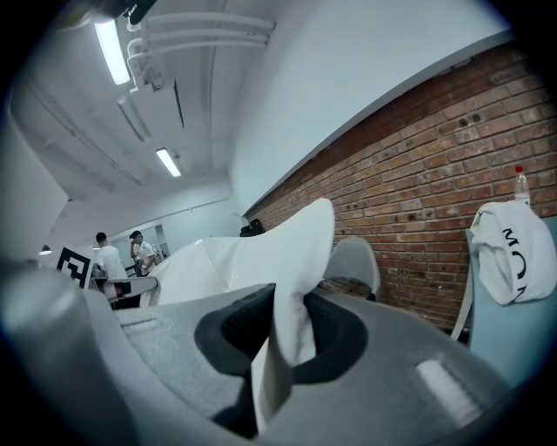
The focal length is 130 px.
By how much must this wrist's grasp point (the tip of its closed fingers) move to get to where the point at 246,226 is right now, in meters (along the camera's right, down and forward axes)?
(-1.009, 0.117, 3.754)

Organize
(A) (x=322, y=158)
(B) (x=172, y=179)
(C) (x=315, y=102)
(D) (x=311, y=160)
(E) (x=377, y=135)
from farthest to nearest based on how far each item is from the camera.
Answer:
(B) (x=172, y=179)
(D) (x=311, y=160)
(A) (x=322, y=158)
(C) (x=315, y=102)
(E) (x=377, y=135)

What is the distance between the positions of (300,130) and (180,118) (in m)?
2.20

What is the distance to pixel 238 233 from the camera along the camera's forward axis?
13.544ft

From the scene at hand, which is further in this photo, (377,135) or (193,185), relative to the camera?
(193,185)

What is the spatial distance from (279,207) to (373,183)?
130.8 centimetres

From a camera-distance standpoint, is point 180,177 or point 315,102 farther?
point 180,177

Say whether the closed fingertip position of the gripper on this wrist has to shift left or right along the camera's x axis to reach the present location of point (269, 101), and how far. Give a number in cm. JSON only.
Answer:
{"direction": "left", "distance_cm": 10.5}

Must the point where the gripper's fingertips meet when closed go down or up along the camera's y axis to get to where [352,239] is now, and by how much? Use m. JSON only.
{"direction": "down", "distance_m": 0.064}

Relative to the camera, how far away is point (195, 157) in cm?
283.2

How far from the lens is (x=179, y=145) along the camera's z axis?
7.182 ft

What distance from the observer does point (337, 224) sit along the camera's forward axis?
1024 millimetres

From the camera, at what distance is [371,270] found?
0.58 m

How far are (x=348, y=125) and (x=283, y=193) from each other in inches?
44.31

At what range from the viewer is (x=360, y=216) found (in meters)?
0.81

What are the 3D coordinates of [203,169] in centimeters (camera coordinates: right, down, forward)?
(-237.4, -156.2, 355.1)

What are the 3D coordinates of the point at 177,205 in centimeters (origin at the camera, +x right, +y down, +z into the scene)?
(-310.5, -46.0, 338.0)

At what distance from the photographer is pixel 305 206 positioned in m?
1.32

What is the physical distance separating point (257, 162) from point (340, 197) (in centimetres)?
127.6

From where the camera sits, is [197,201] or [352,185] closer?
[352,185]

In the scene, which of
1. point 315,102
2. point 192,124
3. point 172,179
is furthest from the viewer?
point 172,179

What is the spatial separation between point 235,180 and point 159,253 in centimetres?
332.5

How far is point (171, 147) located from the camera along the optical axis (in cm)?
211.0

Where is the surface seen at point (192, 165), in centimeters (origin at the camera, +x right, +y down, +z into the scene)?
(-245.9, -152.3, 313.1)

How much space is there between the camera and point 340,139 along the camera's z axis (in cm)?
75.6

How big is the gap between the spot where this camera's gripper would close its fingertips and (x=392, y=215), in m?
0.83

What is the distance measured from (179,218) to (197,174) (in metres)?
1.46
